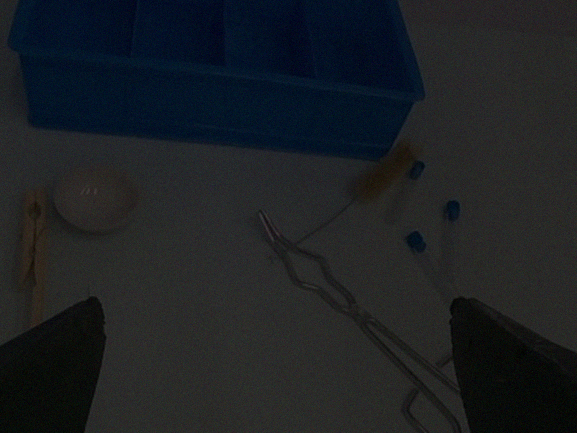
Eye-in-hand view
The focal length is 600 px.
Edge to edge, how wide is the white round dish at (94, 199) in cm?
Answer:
Probably around 6.7 centimetres.
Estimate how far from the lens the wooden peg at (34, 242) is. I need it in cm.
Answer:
Around 44.0 centimetres.
